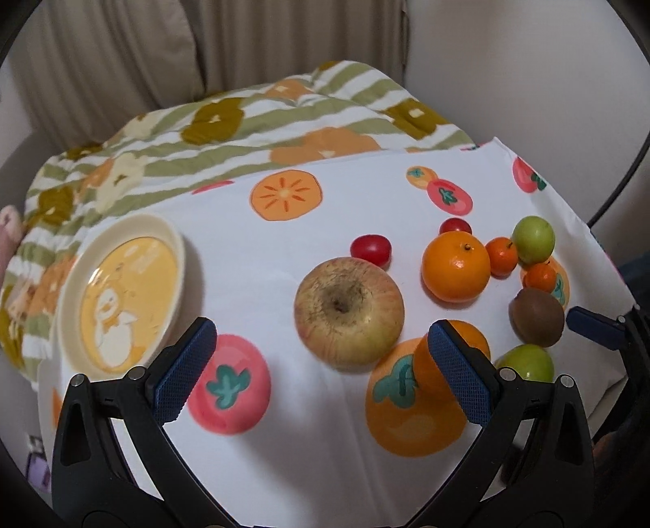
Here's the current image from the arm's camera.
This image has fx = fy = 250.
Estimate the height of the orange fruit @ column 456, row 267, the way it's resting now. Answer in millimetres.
Its top is 48 millimetres up.
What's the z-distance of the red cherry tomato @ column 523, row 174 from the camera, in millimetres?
I'd say 273 millimetres.
